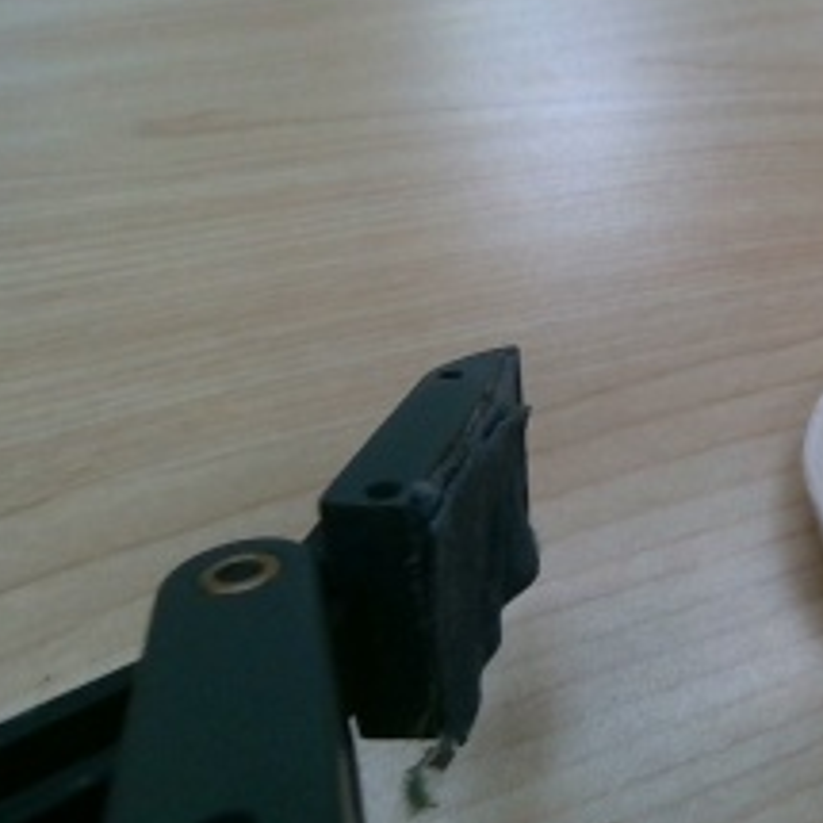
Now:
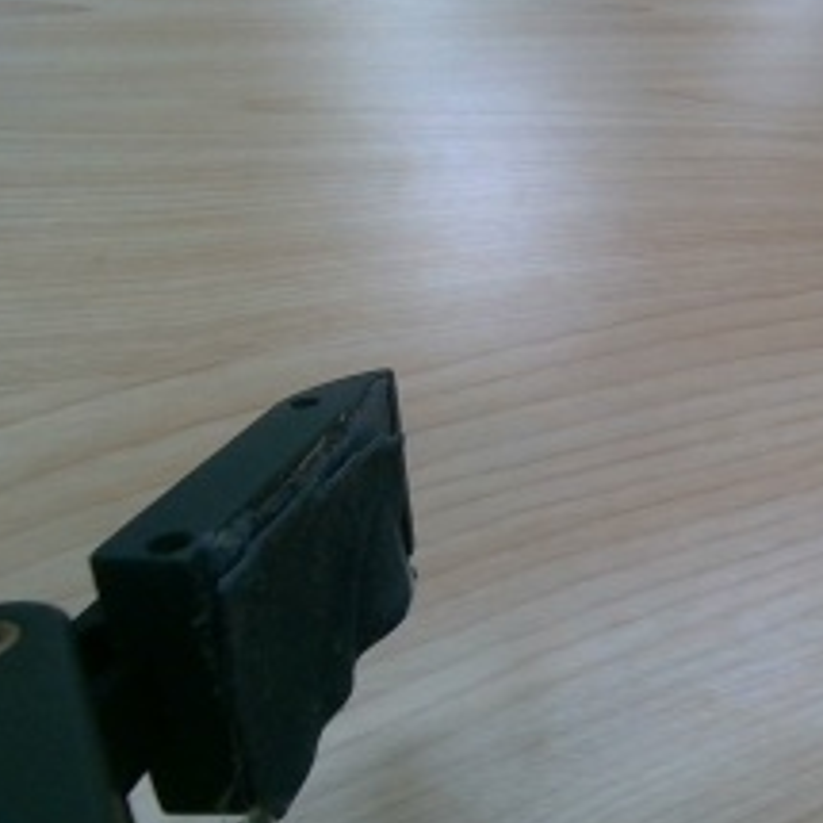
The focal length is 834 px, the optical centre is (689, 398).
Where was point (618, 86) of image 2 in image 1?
[601, 57]
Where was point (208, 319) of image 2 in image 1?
[51, 433]
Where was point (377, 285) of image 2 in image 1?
[262, 369]
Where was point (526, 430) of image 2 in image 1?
hidden
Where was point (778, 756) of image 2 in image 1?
out of view
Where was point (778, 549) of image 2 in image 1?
[733, 742]
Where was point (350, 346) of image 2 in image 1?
[216, 460]
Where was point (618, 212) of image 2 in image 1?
[578, 239]
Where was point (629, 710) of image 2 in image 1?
out of view
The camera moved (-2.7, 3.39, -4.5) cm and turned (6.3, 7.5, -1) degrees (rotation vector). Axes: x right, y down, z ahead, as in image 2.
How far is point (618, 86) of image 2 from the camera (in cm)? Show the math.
Same point in image 1: (601, 57)
Lens distortion: small
Corrected for the turn = (601, 57) rotated by (-6.3, -7.5, 1) degrees = (499, 151)
Shift in x = 499 - 618 = -119 px
Pixels from centre = 499 - 689 = -190 px
Depth = (focal length · move right - pixels from centre · move ahead) / shift = (834 · (-2.7) - (-190) · (-4.5)) / (-119) = (-2251.8 - 855) / (-119) = -3106.8 / (-119) = 26.1 cm
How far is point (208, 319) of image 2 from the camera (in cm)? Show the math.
Same point in image 1: (51, 433)
Lens distortion: too large to triangulate
Depth ≈ 16.6 cm
